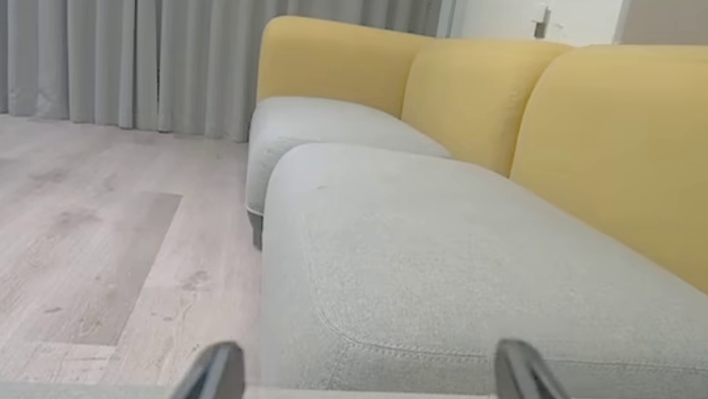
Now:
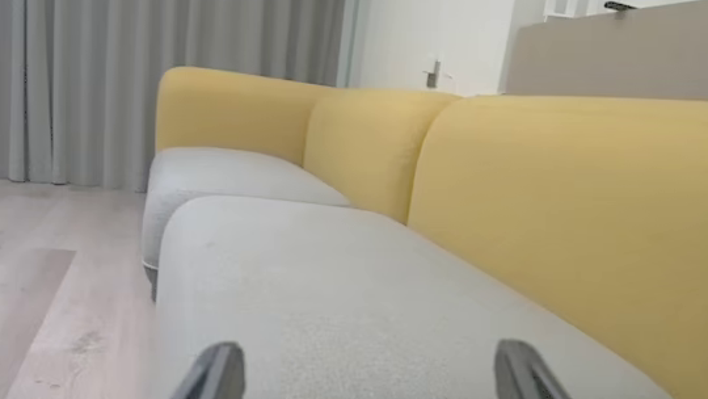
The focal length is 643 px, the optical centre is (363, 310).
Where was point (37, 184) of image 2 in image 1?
[144, 131]
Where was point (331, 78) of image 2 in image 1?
[432, 27]
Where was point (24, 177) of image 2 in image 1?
[132, 124]
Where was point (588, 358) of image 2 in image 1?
[704, 314]
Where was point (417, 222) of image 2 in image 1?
[520, 175]
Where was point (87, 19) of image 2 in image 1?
out of view
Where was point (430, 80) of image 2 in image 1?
[539, 30]
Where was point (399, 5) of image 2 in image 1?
out of view
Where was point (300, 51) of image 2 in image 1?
out of view
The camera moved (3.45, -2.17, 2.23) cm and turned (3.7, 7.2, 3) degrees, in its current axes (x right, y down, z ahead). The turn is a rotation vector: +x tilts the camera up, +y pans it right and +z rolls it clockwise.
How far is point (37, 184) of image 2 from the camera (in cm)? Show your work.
Match in image 1: (144, 131)
Lens distortion: small
Without the rotation = (144, 131) rotated by (-3.7, -7.2, -3) degrees = (45, 181)
Parallax in x = 45 - 37 = 8 px, too small to triangulate
Depth: about 320.7 cm
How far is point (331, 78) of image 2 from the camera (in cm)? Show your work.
Match in image 1: (432, 27)
Lens distortion: small
Without the rotation = (432, 27) rotated by (-3.7, -7.2, -3) degrees = (337, 75)
Parallax in x = 337 - 331 = 6 px, too small to triangulate
Depth: about 353.6 cm
